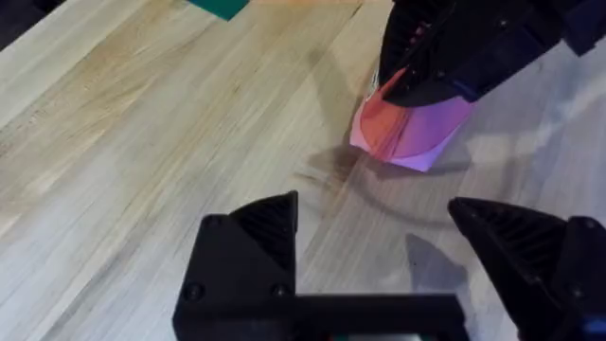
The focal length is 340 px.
**Question:** Between the spot at (590,106) and the spot at (485,58), what's closest to the camera?
**Answer:** spot at (485,58)

**Question:** Between the spot at (112,137) and the spot at (505,26), what's closest to the camera?
**Answer:** spot at (505,26)

**Question:** Between the spot at (55,64) and the spot at (133,172), what's closest to the camera?
**Answer:** spot at (133,172)

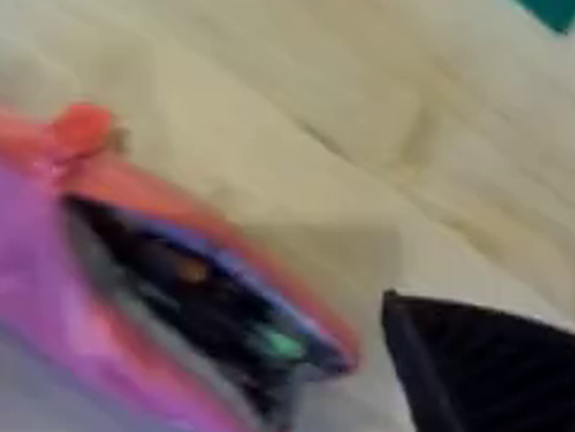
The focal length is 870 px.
**Question:** Between the spot at (282,321) and the spot at (287,411), what's closest to the camera?
**Answer:** spot at (282,321)

**Question:** Between the spot at (39,316) and the spot at (15,94), what's closest to the camera?
**Answer:** spot at (39,316)

**Question:** Between the spot at (497,177) and the spot at (203,418), what's closest to the camera?
**Answer:** spot at (203,418)

